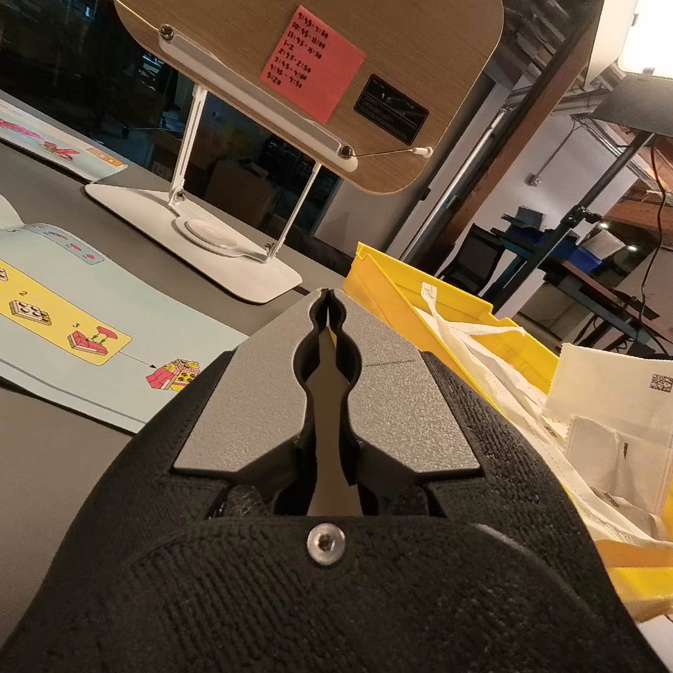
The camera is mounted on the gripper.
### how far is it the paper-filled yellow bin at (394,289) to pixel (201,492)
(in mm)
213 mm

### Depth to the paper-filled yellow bin at (394,289), please. (in mm)
252 mm

### Which of pixel (79,13) and pixel (201,492) is at the front, depth-wise?
pixel (201,492)

### Quick one: depth of pixel (582,143) (mm)?
4288 mm

